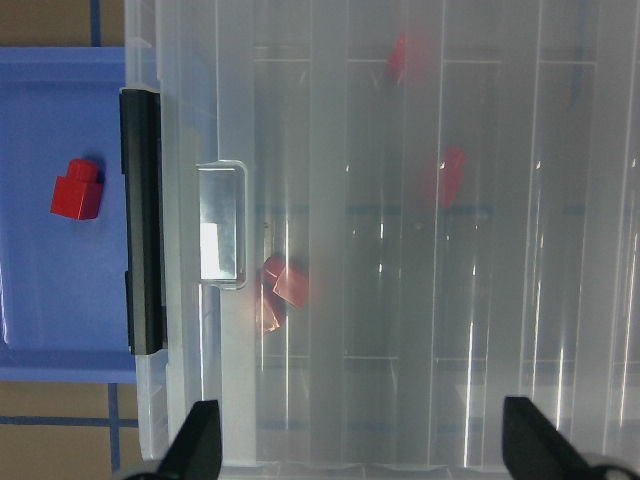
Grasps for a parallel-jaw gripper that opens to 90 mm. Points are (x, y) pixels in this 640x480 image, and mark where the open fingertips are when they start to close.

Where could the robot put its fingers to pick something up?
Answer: [[43, 181], [121, 204]]

